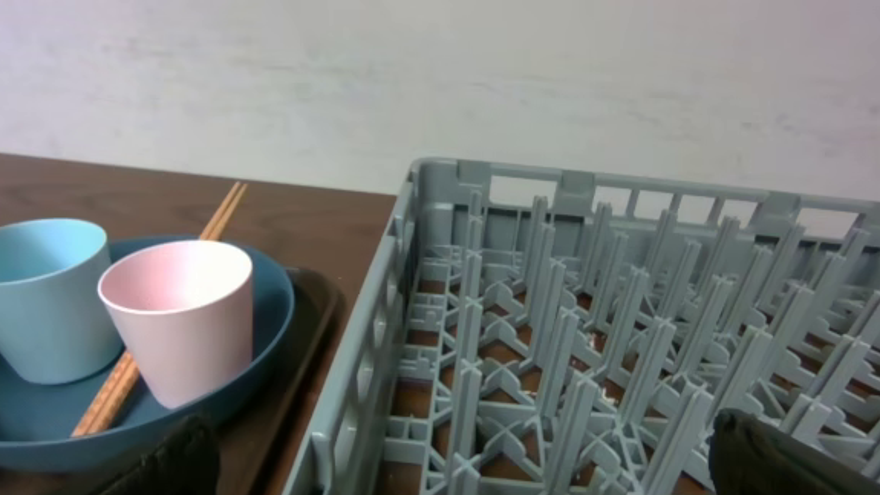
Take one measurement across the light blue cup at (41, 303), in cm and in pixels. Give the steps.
Physical span ≈ 9.9 cm
Edges: (30, 221), (52, 383)
Span in pixels = √((52 − 30)² + (383 − 221)²) = 163 px
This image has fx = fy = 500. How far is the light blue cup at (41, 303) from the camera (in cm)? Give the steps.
Distance from the camera = focal length × physical span ÷ span in pixels = 500 × 9.9 ÷ 163 = 30.4 cm
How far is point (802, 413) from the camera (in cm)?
29.0
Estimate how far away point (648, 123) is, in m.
0.54
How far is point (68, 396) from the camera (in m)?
0.30
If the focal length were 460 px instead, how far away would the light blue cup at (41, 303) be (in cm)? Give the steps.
Distance from the camera = focal length × physical span ÷ span in pixels = 460 × 9.9 ÷ 163 = 27.9 cm
